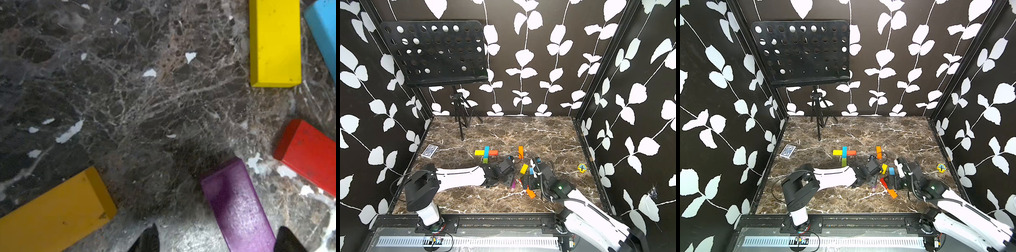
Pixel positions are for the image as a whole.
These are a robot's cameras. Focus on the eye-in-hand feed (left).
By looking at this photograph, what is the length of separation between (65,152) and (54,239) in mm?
44

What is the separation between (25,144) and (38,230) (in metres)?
0.047

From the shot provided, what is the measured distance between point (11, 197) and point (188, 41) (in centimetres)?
13.6

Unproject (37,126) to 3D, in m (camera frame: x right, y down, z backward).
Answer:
(-0.074, 0.000, -0.144)

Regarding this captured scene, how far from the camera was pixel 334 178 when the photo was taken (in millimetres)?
120

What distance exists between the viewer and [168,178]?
0.140 metres

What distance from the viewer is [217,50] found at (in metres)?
0.138

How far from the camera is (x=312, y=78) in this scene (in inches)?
5.29

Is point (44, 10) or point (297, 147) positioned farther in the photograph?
point (44, 10)

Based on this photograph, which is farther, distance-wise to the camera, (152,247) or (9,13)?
(9,13)

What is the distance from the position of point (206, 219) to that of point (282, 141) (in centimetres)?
7.0

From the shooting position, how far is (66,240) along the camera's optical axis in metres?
0.128

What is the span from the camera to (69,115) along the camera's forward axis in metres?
0.143

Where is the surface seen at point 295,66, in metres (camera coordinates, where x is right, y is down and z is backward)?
(0.082, -0.036, -0.121)

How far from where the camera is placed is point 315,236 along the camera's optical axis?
0.442ft

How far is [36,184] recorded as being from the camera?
0.145m

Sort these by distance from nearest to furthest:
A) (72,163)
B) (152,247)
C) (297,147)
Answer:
(152,247), (297,147), (72,163)

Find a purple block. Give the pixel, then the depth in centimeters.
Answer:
(237, 215), 12.4 centimeters
